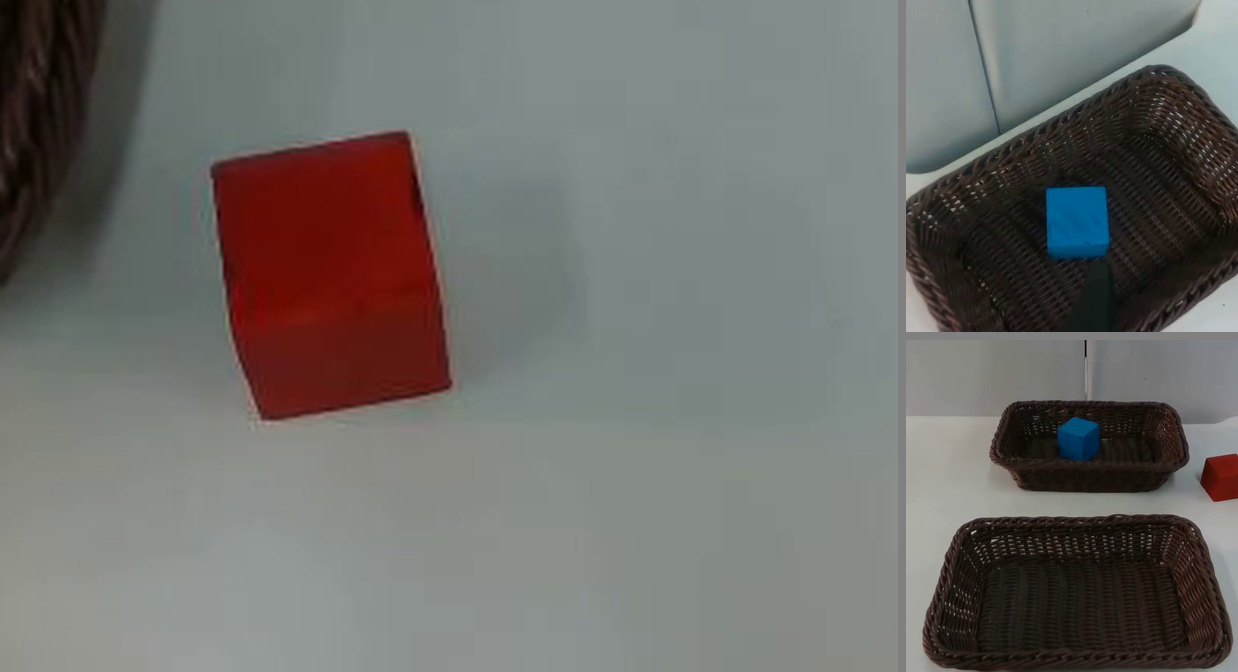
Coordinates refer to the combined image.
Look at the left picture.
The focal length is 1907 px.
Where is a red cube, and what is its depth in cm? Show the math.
Location: (327, 274)
Opposite edges: (309, 145), (352, 405)
Apparent size = √((352 - 309)² + (405 - 145)²) = 264 px
Actual size ≈ 6.5 cm
Distance from the camera = focal length · actual size / apparent size = 1907 · 6.5 / 264 = 47.0 cm
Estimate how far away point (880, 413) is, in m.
0.47
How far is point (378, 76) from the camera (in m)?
0.53
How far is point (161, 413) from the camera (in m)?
0.49
